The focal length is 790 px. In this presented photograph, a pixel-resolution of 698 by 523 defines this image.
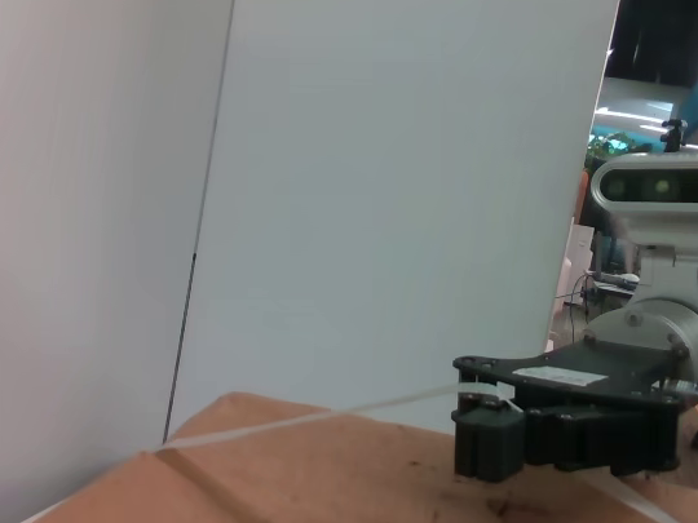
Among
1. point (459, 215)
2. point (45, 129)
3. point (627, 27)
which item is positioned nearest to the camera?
point (45, 129)

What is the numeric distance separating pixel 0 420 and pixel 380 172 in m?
0.43

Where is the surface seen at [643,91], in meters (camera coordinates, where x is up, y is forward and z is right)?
(1.192, 5.497, 2.050)

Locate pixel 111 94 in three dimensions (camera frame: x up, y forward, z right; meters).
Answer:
(0.155, 0.739, -0.220)

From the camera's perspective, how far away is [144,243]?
0.82 metres

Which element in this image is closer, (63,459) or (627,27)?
(63,459)

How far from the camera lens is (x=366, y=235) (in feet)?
2.70

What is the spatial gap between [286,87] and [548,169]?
289mm

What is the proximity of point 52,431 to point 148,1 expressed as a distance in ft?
1.39

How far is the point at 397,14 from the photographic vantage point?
2.590ft

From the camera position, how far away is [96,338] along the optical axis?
0.80 meters

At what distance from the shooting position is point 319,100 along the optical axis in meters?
0.83

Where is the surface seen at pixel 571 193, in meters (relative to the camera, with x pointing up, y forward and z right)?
(0.065, 0.745, 0.211)

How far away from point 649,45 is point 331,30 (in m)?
5.06

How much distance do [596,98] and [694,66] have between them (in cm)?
510.4

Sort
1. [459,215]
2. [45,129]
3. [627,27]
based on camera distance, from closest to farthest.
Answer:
[45,129] < [459,215] < [627,27]

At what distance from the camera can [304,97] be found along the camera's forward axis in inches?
32.81

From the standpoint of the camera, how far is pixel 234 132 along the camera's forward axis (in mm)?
866

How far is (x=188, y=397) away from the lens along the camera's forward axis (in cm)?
92.0

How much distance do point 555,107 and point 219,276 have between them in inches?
15.98

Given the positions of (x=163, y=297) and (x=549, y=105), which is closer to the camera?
(x=549, y=105)

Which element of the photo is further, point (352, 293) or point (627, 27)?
point (627, 27)

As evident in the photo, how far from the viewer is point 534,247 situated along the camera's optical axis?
2.501 ft
